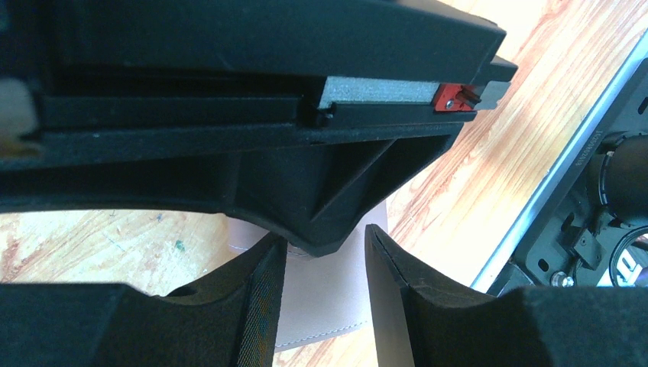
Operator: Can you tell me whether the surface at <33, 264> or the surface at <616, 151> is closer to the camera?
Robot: The surface at <33, 264>
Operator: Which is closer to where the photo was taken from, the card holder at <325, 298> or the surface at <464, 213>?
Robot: The card holder at <325, 298>
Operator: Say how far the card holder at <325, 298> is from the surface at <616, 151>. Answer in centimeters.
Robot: 22.1 cm
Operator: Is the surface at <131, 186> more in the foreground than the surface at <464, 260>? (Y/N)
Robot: Y
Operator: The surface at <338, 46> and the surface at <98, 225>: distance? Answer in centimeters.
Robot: 15.4 cm
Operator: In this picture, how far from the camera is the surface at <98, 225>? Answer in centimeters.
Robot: 14.8 cm
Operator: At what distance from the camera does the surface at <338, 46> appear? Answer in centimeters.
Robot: 4.3 cm
